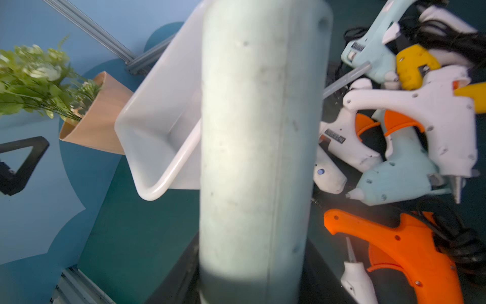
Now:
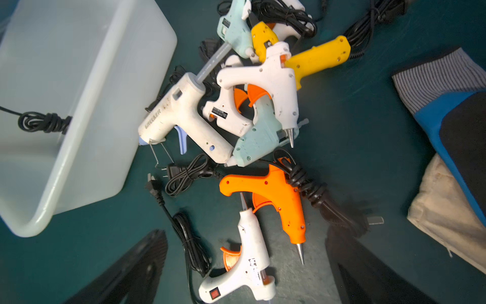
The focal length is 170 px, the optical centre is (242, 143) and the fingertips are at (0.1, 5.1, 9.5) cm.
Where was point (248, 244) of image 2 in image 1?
out of view
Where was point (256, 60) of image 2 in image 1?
[395, 86]
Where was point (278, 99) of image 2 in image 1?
[442, 133]
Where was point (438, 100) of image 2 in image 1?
out of view
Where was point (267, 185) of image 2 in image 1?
[400, 242]
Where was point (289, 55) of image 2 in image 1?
[464, 83]
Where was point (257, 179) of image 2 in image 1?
[381, 228]
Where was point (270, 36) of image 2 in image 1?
[429, 60]
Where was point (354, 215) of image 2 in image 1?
out of view
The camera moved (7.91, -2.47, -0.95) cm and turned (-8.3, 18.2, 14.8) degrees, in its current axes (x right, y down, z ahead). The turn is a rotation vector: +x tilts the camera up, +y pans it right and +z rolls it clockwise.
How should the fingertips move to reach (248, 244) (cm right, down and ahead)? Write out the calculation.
Same point in image 1: out of view, so can't triangulate
Depth by eye ≈ 23.4 cm
Right of the camera ≈ 0.8 cm
Down from the camera ≈ 12.9 cm
Offset = (right, down, depth) − fingertips = (0.8, 12.9, 23.4) − (0.1, 5.1, 9.5) = (0.7, 7.8, 13.9) cm
Between the fingers? no
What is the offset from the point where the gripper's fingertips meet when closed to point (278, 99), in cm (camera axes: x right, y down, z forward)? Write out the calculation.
Same point in image 1: (442, 133)
Lens distortion: small
Without the rotation = (442, 133) rotated by (8.3, -18.2, -14.8) degrees = (341, 79)
Parallax in x = 341 − 278 = 63 px
Pixels from centre = 341 − 242 = 99 px
Depth = (focal length × move right − pixels from centre × move ahead) / parallax = (170 × 7.91 − 99 × (-0.95)) / 63 = (1344.7 − (-94.05)) / 63 = 1438.75 / 63 = 22.8 cm
Right of the camera ≈ 4.7 cm
Down from the camera ≈ -5.5 cm
Offset = (right, down, depth) − fingertips = (4.7, -5.5, 22.8) − (0.1, 5.1, 9.5) = (4.6, -10.6, 13.3) cm
Between the fingers? no
